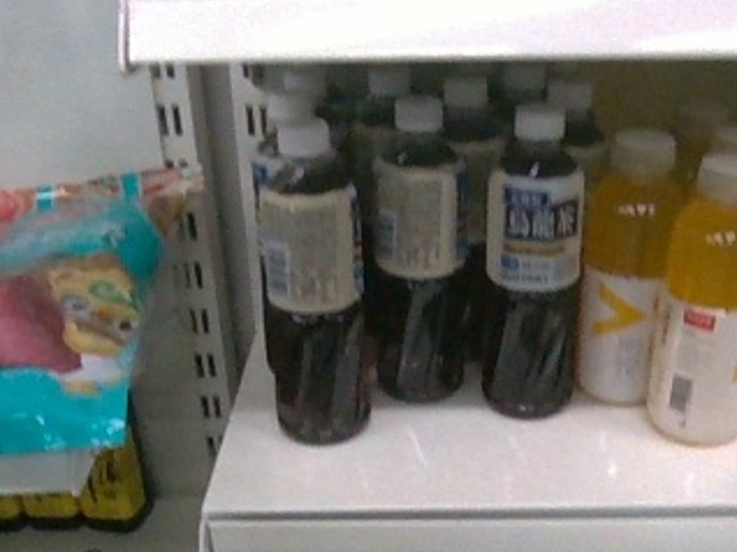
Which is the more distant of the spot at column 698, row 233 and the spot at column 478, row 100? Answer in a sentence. Between the spot at column 698, row 233 and the spot at column 478, row 100, the one lying at greater depth is the spot at column 478, row 100.
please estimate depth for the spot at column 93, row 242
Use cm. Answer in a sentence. As far as I can tell, the spot at column 93, row 242 is 69 centimetres from the camera.
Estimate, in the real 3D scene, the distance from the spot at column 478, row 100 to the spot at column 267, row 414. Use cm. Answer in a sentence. Measured in 3D, the distance from the spot at column 478, row 100 to the spot at column 267, row 414 is 26 centimetres.
